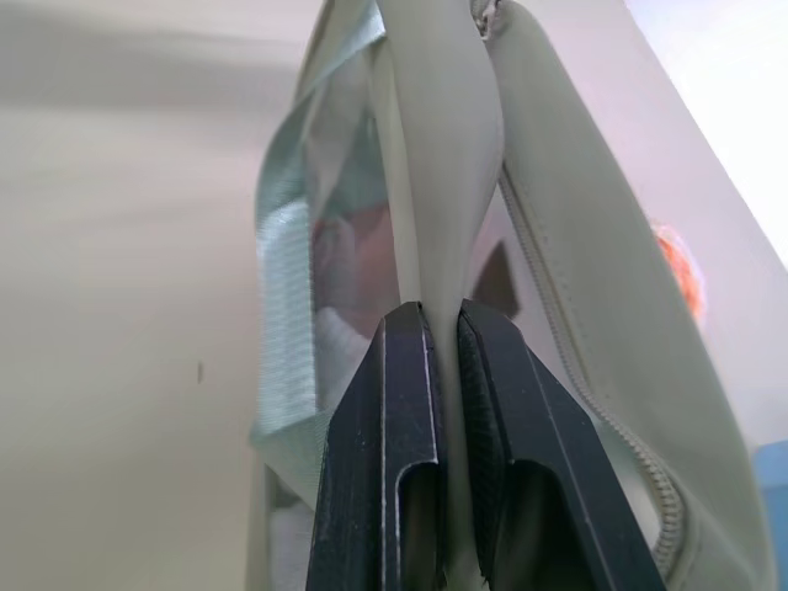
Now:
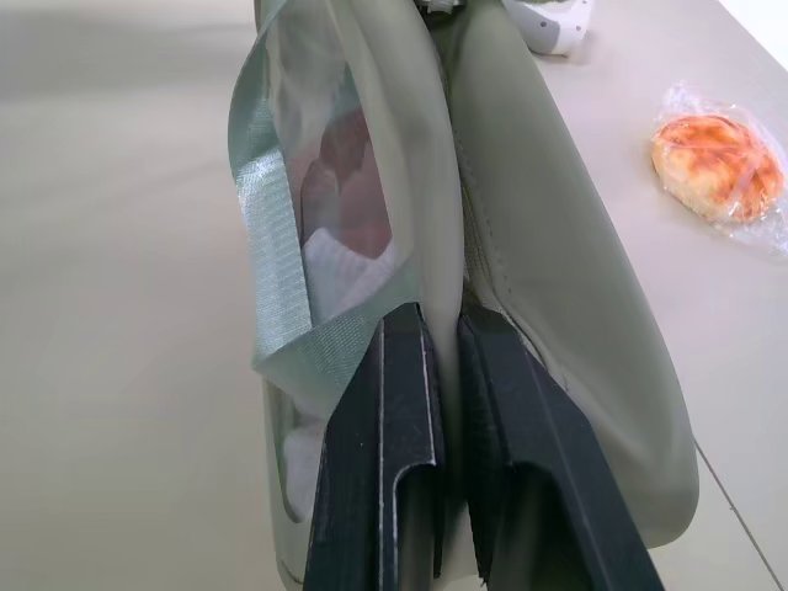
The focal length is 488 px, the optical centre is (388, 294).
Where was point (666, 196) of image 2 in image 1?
hidden
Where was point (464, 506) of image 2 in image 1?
on the gripper
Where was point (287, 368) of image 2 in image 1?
moved
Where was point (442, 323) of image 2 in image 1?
moved
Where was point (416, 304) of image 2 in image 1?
on the gripper
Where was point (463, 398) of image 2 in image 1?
on the gripper
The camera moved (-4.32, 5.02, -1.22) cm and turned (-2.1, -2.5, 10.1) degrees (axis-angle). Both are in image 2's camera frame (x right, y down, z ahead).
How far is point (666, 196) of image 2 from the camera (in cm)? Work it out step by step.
Same point in image 1: hidden, so can't triangulate
Estimated depth ≈ 36.6 cm
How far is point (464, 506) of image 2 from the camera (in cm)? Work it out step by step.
Same point in image 1: it moves with the camera, so can't triangulate
Estimated depth ≈ 7.1 cm
